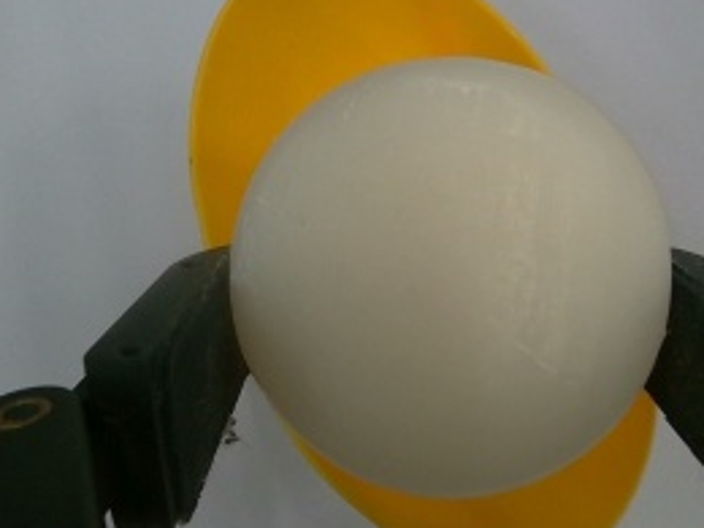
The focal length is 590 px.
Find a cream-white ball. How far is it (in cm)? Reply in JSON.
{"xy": [453, 247], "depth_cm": 7.3}
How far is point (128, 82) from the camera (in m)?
0.182
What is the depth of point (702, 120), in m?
0.164
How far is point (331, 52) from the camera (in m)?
0.134
